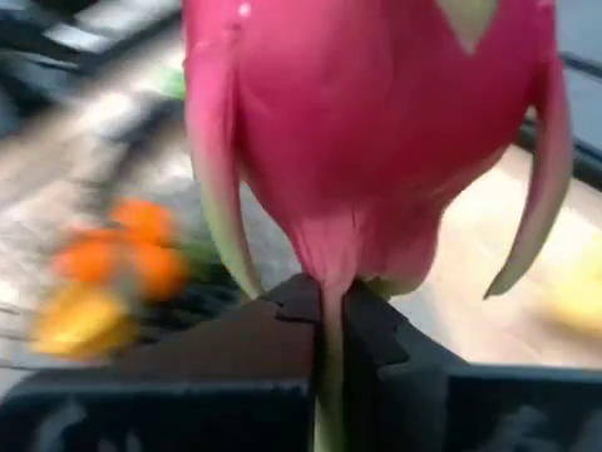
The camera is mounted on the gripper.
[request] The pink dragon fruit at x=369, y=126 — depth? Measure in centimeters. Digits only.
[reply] 9.0
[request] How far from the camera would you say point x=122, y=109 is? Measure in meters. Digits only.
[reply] 0.553
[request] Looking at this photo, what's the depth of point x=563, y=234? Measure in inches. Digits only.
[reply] 13.0
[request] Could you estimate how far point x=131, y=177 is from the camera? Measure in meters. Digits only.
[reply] 0.464
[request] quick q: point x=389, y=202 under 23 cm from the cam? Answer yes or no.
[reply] Yes
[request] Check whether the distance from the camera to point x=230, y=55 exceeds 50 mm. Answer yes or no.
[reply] Yes
